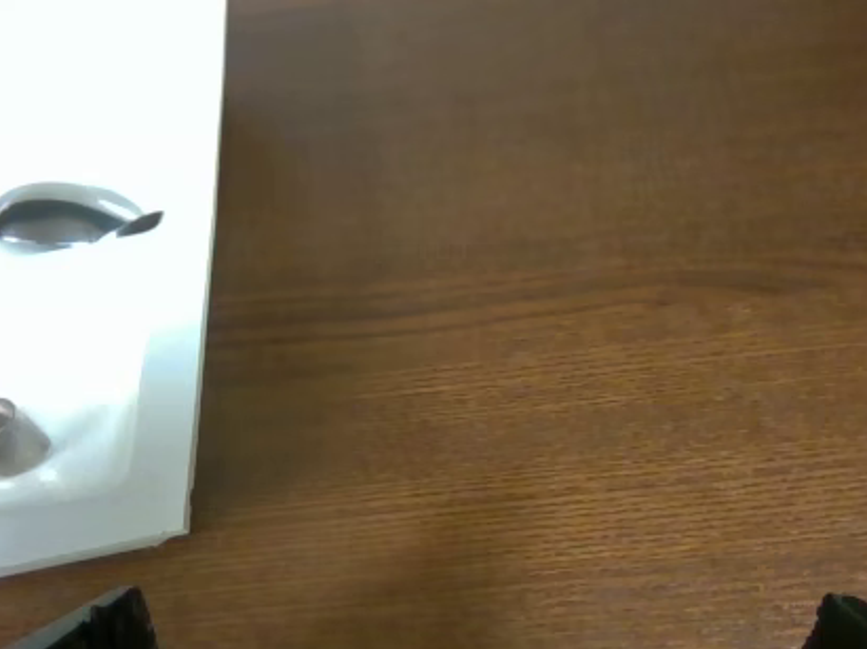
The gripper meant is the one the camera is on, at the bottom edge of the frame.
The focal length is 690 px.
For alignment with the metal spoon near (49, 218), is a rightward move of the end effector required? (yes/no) no
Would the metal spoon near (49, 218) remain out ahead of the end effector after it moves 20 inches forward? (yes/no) no
